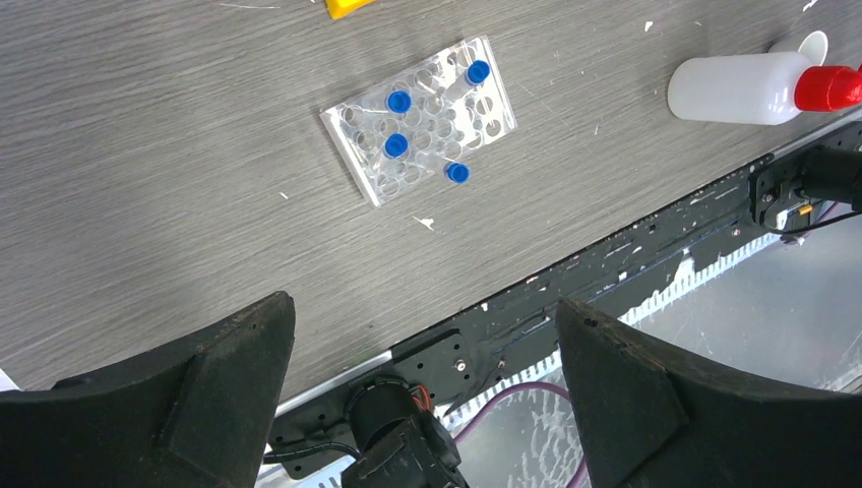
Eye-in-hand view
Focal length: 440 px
Query: In this photo, is the lid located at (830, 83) on the right or the left side of the gripper?
Result: right
Query: gripper close to the white squeeze bottle: should it move right or left to back off?
Result: left
